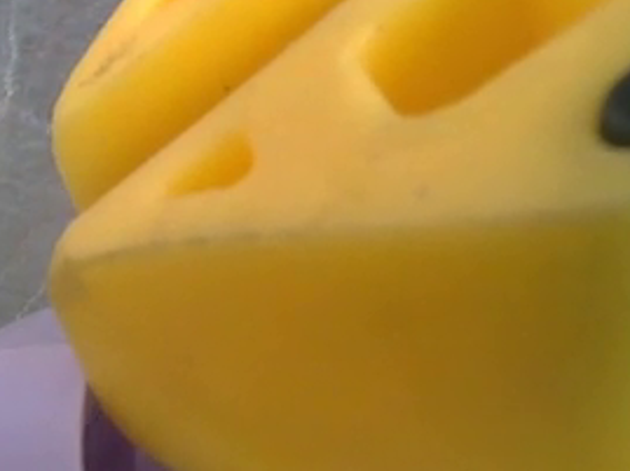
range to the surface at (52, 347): 2.4 inches
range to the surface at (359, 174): 1.6 inches
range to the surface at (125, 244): 1.9 inches
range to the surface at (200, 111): 2.4 inches
